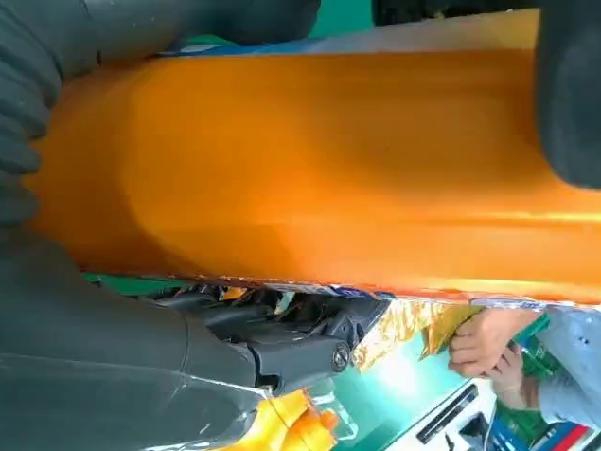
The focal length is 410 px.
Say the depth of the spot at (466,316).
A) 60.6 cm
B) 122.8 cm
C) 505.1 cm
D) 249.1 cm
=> A) 60.6 cm
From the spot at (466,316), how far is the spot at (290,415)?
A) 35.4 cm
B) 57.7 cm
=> A) 35.4 cm
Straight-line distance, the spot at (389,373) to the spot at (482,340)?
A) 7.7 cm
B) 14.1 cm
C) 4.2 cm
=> B) 14.1 cm
